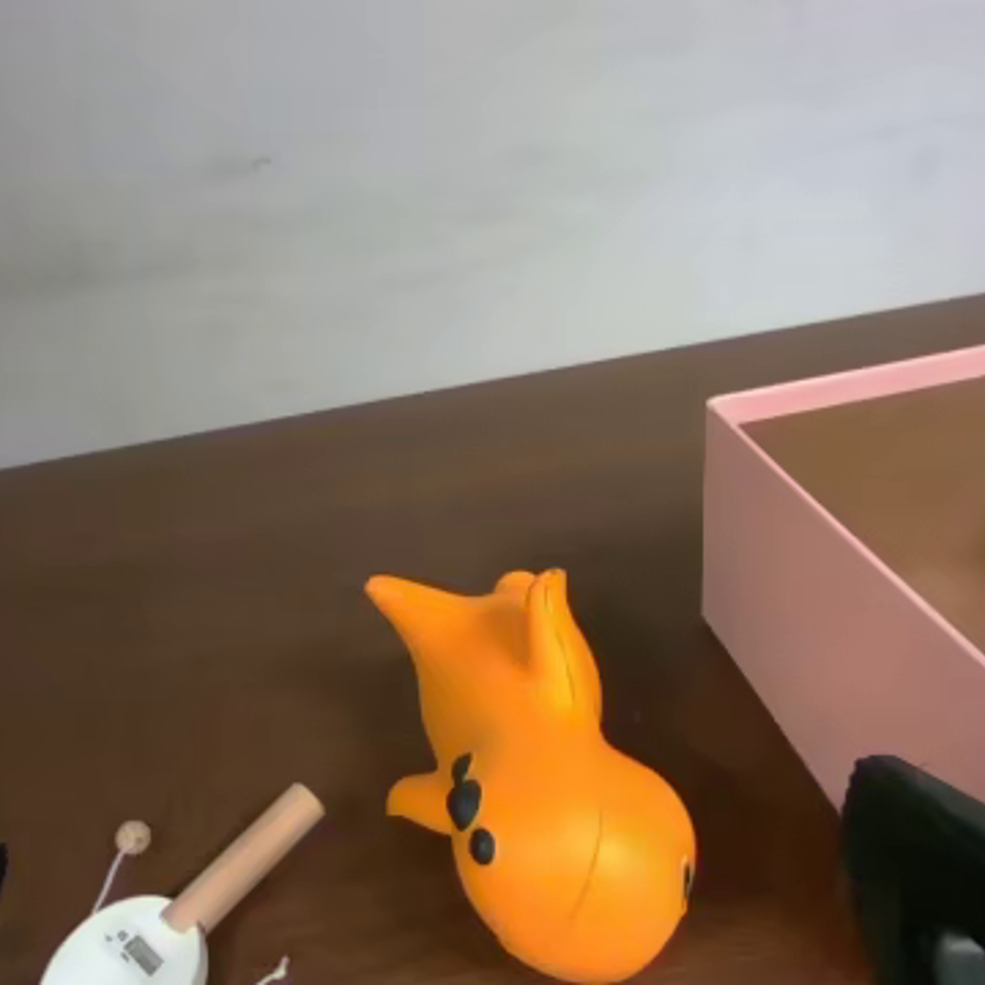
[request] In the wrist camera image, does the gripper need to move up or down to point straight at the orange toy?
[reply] It's down.
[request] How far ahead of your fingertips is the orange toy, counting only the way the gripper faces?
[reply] 9.4 cm or so.
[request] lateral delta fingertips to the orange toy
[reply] 3.4 cm to the right.
